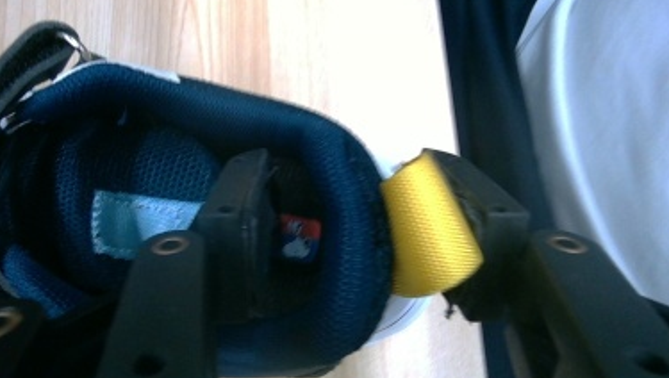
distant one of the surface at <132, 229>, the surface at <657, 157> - the surface at <657, 157>
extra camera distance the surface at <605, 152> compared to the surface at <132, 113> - 83 millimetres
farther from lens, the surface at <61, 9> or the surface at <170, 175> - the surface at <61, 9>
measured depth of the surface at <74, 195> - 105 millimetres
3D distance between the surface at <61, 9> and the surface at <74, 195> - 133 millimetres
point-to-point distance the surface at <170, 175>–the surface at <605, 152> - 198 millimetres
